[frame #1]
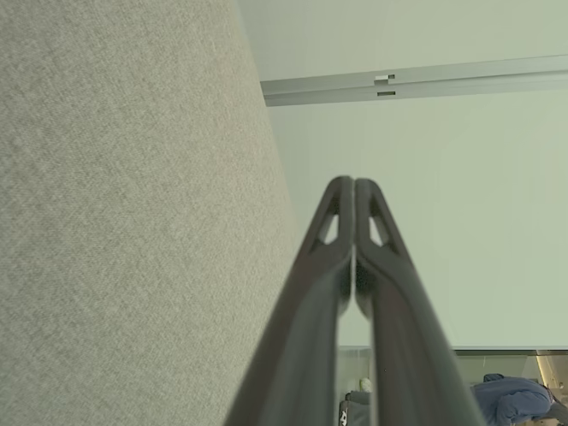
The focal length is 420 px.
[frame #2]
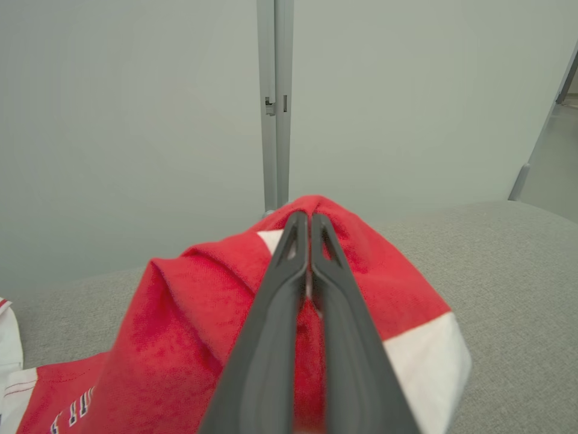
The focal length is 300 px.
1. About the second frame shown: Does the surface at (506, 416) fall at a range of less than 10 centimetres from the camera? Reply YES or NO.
NO
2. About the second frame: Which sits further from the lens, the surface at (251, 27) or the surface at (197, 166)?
the surface at (197, 166)
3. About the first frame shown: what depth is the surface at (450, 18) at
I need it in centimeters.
59.6 centimetres
